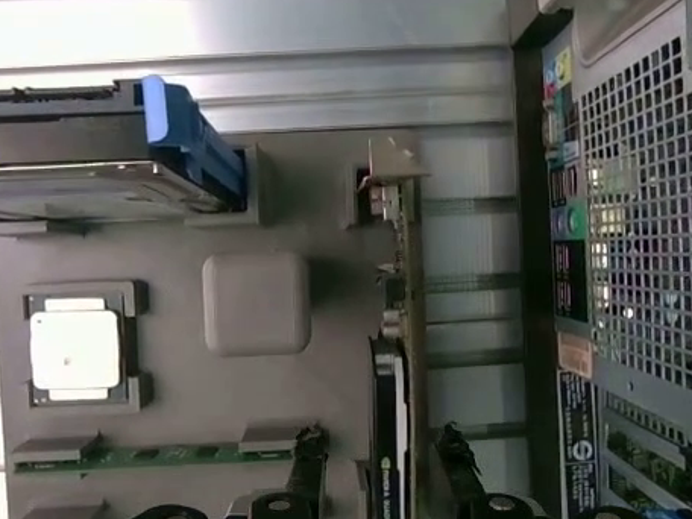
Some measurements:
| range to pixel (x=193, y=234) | 30.3 cm |
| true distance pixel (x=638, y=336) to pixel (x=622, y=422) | 7.3 cm |
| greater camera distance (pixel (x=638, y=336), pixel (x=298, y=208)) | pixel (x=298, y=208) |
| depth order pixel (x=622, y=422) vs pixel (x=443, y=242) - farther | pixel (x=443, y=242) |
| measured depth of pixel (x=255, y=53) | 31.1 cm |
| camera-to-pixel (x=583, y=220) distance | 26.0 cm |
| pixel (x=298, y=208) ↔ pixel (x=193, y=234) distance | 5.4 cm |
